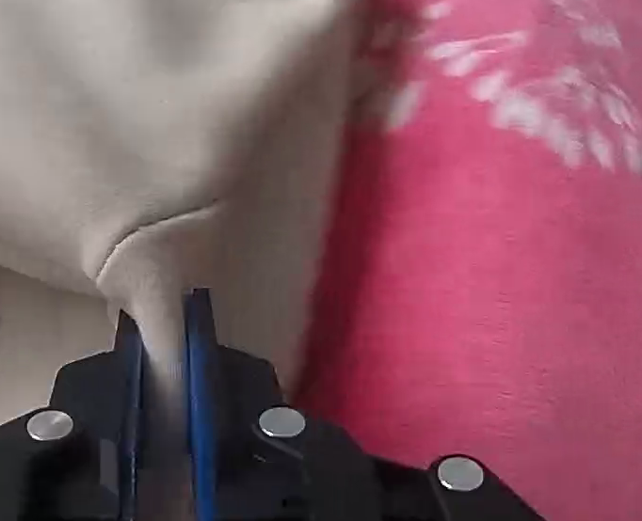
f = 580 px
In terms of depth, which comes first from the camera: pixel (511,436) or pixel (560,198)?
Pixel (511,436).

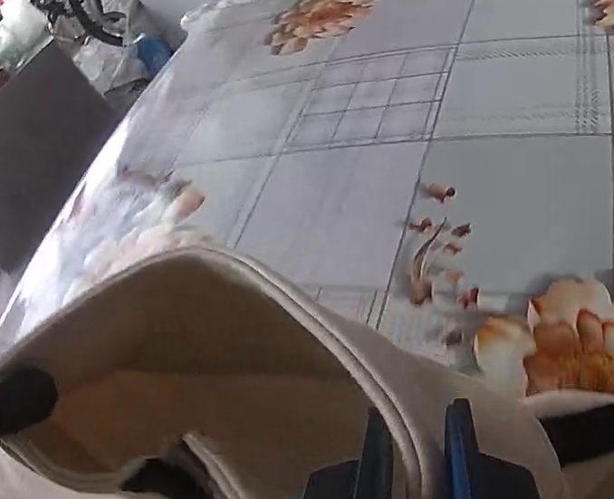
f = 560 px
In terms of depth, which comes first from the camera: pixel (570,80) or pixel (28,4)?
Pixel (570,80).

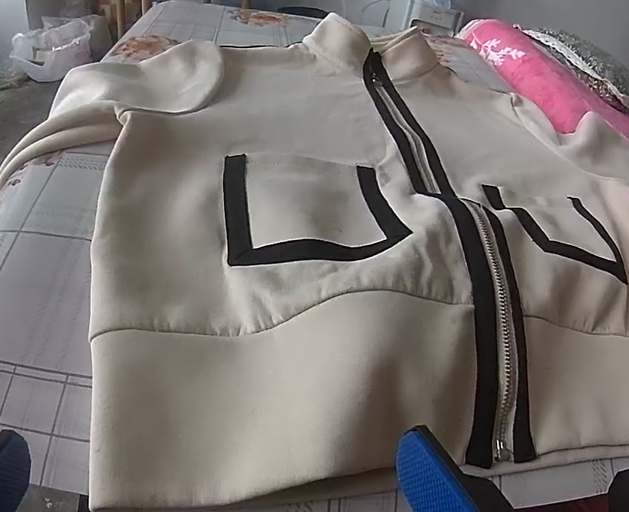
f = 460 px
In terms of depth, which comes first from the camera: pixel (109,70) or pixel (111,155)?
Pixel (111,155).

